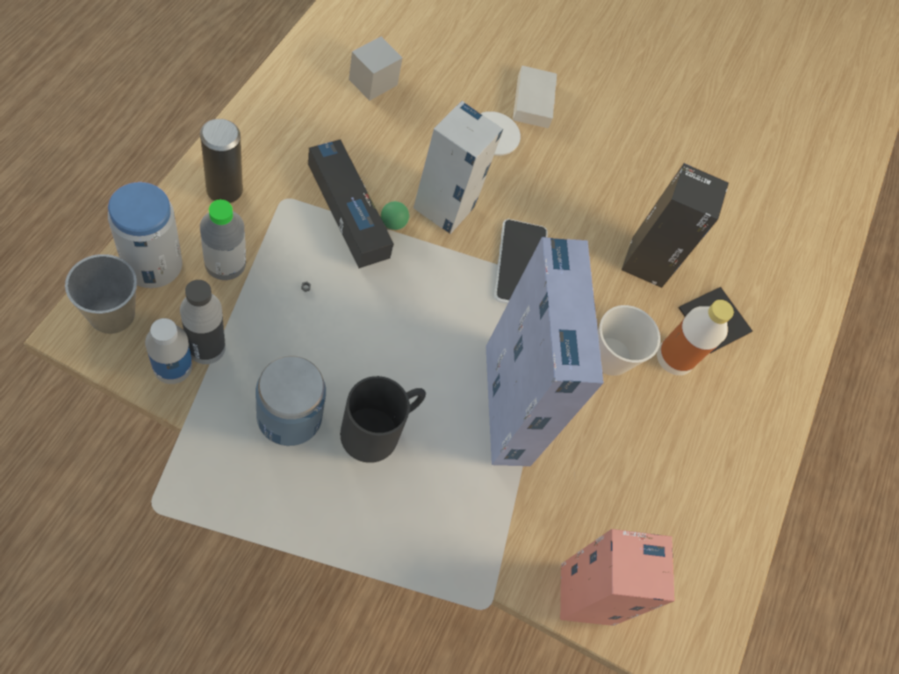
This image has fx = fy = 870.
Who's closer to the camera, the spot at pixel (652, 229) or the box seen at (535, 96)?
The closer one is the spot at pixel (652, 229).
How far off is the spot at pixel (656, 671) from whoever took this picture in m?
1.10 meters from the camera.
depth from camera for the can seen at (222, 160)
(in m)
1.18 meters from the camera.
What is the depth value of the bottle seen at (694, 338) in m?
It's roughly 1.20 meters from the lens.
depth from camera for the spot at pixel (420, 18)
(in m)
Approximately 1.51 meters.
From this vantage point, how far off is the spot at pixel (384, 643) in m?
The camera is 1.79 meters from the spot at pixel (384, 643).
